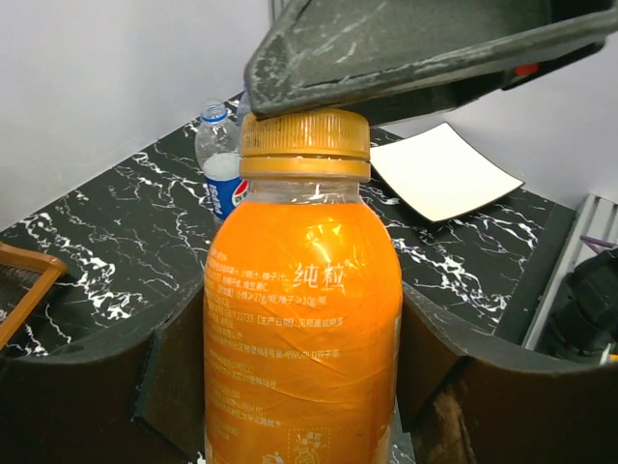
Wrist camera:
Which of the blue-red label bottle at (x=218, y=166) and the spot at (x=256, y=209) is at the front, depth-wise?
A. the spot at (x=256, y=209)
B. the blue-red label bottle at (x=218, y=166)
A.
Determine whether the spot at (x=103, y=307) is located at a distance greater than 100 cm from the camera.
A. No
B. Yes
A.
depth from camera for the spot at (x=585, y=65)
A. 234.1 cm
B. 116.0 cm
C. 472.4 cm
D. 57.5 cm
D.
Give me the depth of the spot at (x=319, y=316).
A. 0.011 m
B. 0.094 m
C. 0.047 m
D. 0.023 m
B.
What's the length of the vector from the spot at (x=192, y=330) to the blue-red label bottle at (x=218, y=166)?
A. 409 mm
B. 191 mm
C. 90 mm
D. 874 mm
A.
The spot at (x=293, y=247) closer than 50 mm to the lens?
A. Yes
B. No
B.
